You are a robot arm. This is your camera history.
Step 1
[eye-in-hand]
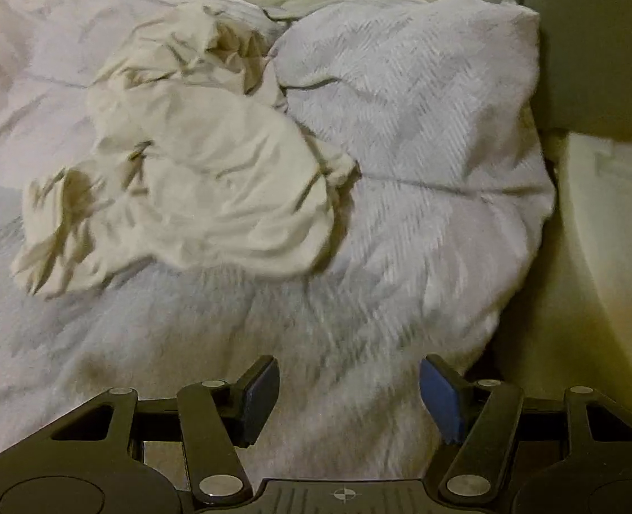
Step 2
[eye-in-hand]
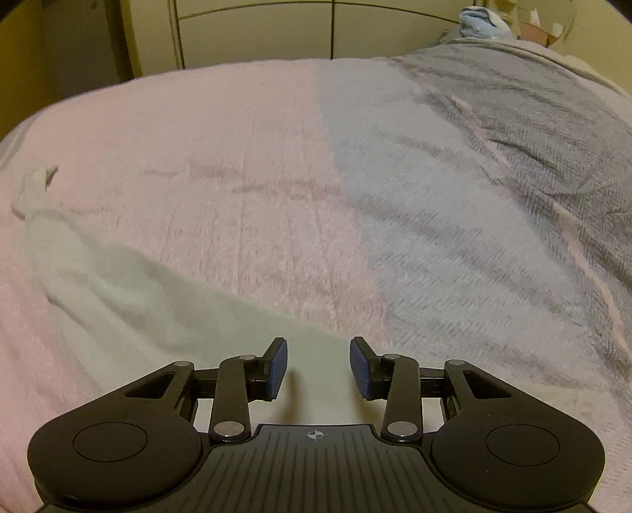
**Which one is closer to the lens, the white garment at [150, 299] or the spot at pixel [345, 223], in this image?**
The white garment at [150, 299].

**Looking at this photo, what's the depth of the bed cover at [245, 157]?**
325 millimetres.

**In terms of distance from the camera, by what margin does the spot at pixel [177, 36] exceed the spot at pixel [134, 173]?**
884 millimetres.

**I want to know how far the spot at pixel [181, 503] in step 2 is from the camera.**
34 millimetres.

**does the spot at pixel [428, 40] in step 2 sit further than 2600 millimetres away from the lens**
No.

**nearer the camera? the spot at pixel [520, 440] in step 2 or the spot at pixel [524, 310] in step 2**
The spot at pixel [520, 440] in step 2.

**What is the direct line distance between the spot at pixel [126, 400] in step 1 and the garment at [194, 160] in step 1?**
261 millimetres.

